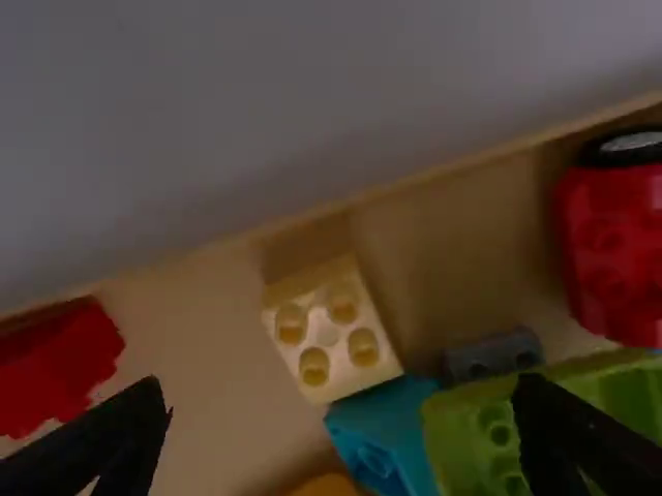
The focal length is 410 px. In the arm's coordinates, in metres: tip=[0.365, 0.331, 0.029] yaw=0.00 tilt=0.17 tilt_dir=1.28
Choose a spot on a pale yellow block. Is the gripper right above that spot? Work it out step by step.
Pale yellow block: pixel (329, 329)
Where the gripper would land: (336, 337)
Offset right in the image ≈ -0.002 m
Offset up in the image ≈ 0.003 m
Image right, in the arm's axes = (cos(yaw), sin(yaw)) = (cos(0.00), sin(0.00)) = (1.000, 0.000)
Image up, in the arm's axes = (-sin(yaw), cos(yaw)) = (0.000, 1.000)
Move = offset right × image right + offset up × image up = -0.002 × (1.000, 0.000) + 0.003 × (0.000, 1.000) = (-0.002, 0.003) m
New position = tip + move = (0.365, 0.331) + (-0.002, 0.003) = (0.363, 0.334) m
Length of the move = √((-0.002)² + 0.003²) = 0.004 m
Lined up (within 0.02 m)? 0.004 < 0.02, so yes
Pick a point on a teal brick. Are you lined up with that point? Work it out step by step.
Teal brick: pixel (383, 439)
Where the gripper would land: (336, 337)
Offset right in the image ≈ 0.014 m
Offset up in the image ≈ -0.032 m
Image right, in the arm's axes = (cos(yaw), sin(yaw)) = (cos(0.00), sin(0.00)) = (1.000, 0.000)
Image up, in the arm's axes = (-sin(yaw), cos(yaw)) = (0.000, 1.000)
Move = offset right × image right + offset up × image up = 0.014 × (1.000, 0.000) + (-0.032) × (0.000, 1.000) = (0.014, -0.032) m
New position = tip + move = (0.365, 0.331) + (0.014, -0.032) = (0.379, 0.299) m
Length of the move = √(0.014² + (-0.032)²) = 0.035 m
Lined up (within 0.02 m)? 0.035 ≥ 0.02, so no
